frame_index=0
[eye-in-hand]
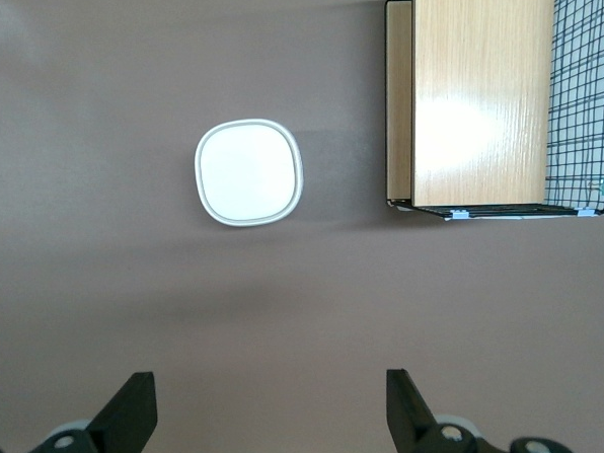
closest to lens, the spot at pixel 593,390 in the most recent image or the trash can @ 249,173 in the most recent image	the trash can @ 249,173 in the most recent image
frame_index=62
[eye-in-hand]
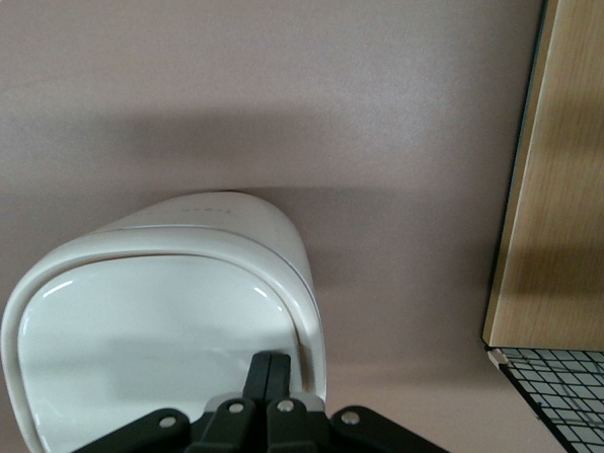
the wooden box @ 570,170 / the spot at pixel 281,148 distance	7 in
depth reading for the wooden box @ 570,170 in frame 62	10 in
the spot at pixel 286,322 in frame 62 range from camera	6 in
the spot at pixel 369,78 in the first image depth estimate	24 in
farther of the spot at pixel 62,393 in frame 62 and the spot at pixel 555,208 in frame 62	the spot at pixel 555,208 in frame 62
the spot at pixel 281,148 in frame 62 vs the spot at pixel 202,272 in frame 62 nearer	the spot at pixel 202,272 in frame 62
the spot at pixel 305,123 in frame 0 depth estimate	24 in
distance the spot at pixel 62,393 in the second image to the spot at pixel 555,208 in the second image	12 in
